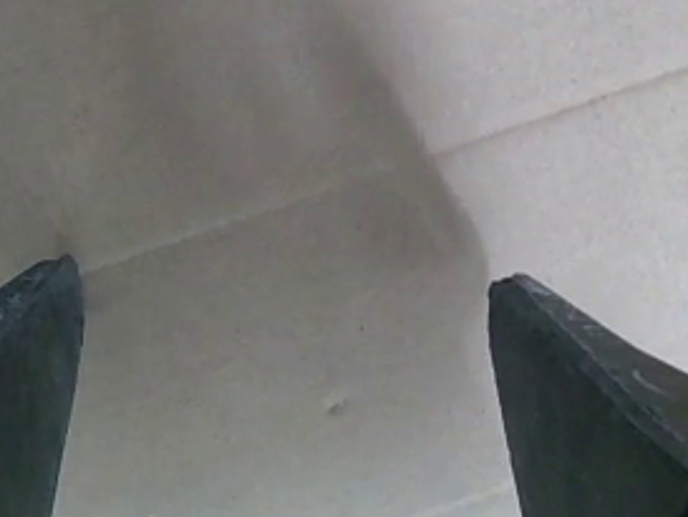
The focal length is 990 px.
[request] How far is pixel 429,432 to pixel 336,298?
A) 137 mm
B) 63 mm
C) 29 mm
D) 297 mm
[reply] C
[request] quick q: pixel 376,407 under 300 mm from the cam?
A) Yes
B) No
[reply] A
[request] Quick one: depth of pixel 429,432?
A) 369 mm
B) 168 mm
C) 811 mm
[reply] B
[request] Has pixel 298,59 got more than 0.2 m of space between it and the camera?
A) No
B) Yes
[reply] A
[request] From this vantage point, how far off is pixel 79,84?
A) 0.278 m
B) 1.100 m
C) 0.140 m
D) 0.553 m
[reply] C
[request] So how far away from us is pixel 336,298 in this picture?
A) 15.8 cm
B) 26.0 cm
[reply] A
